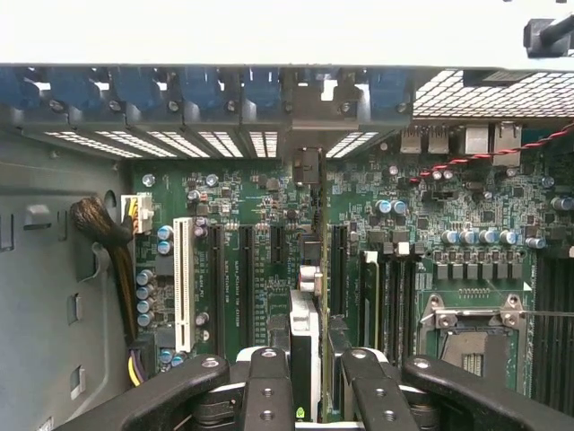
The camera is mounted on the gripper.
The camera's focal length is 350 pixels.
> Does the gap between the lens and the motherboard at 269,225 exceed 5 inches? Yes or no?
Yes.
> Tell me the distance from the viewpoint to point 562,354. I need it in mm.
246 millimetres.
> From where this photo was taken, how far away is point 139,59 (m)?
0.083 metres.
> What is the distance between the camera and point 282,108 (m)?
0.126 metres.
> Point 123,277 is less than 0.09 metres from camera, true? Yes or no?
No.
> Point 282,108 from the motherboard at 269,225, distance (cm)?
11.9 centimetres.
